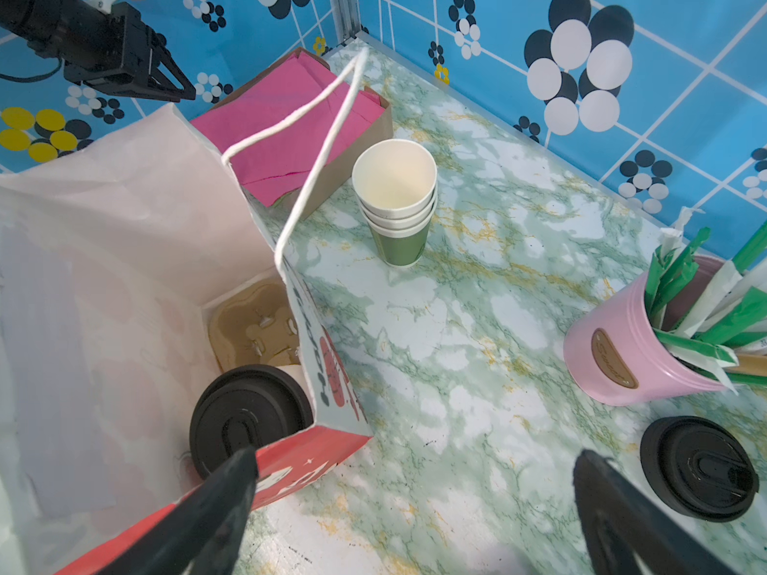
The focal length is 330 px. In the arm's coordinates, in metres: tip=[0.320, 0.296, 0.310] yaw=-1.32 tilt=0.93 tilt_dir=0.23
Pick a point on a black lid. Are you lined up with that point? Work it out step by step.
Black lid: pixel (697, 467)
Spot straight below the gripper: (399, 462)
Gap right in the picture ≈ 0.292 m
Gap up in the picture ≈ -0.003 m
Picture right, in the arm's axes = (cos(yaw), sin(yaw)) = (cos(-1.32), sin(-1.32)) = (0.248, -0.969)
Picture up, in the arm's axes = (-sin(yaw), cos(yaw)) = (0.969, 0.248)
Move = gap right · picture right + gap up · picture up = 0.292 · (0.248, -0.969) + (-0.003) · (0.969, 0.248) = (0.070, -0.284) m
Goal = tip + move = (0.320, 0.296) + (0.070, -0.284) = (0.390, 0.012) m
Length of the move = √(0.070² + (-0.284)²) = 0.292 m
Lined up (within 0.02 m)? 0.292 ≥ 0.02, so no
